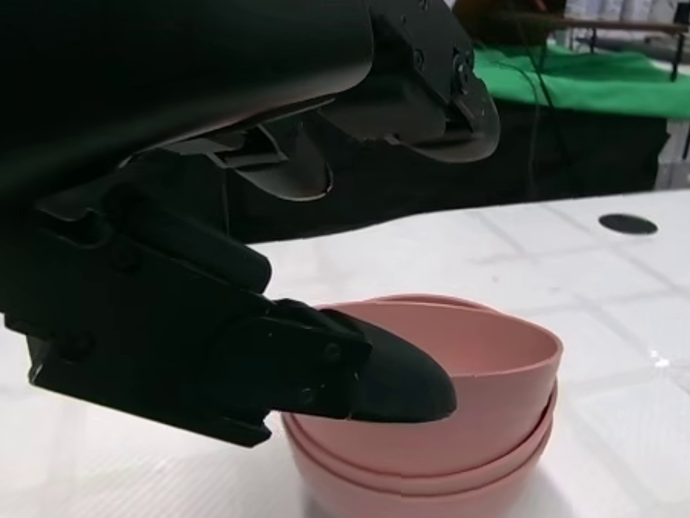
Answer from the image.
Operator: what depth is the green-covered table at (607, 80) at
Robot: around 94.5 centimetres
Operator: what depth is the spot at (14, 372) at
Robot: around 37.8 centimetres
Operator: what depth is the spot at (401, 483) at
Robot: around 22.7 centimetres
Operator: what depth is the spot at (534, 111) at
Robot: around 90.3 centimetres
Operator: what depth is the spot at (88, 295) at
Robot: around 9.0 centimetres
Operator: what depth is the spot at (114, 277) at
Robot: around 9.2 centimetres
